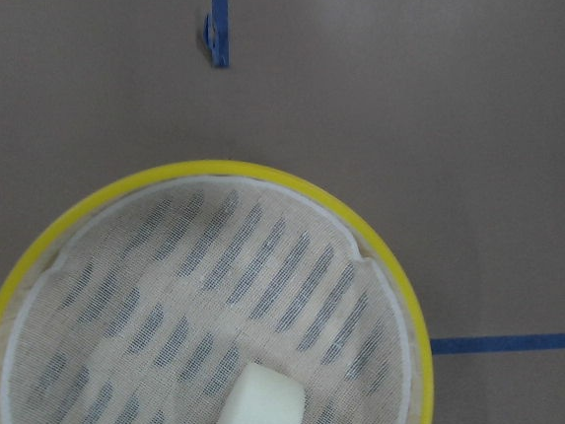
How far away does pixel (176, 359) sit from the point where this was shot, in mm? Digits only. 252
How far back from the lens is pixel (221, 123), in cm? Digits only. 28.6
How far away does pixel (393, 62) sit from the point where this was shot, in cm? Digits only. 29.5
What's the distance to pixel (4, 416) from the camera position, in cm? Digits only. 22.4
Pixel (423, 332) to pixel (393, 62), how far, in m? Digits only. 0.171
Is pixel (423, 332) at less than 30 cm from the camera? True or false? True.
